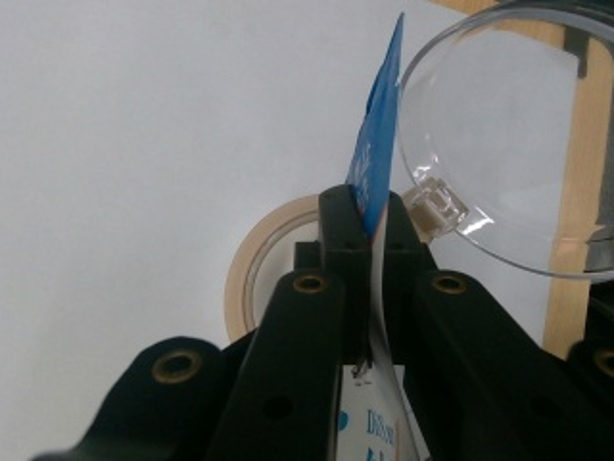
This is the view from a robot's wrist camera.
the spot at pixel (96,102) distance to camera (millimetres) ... 244
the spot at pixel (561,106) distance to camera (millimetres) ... 288
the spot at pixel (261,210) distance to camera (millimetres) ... 246
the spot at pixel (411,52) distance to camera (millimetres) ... 280
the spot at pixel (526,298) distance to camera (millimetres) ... 262
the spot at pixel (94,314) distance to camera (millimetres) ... 227
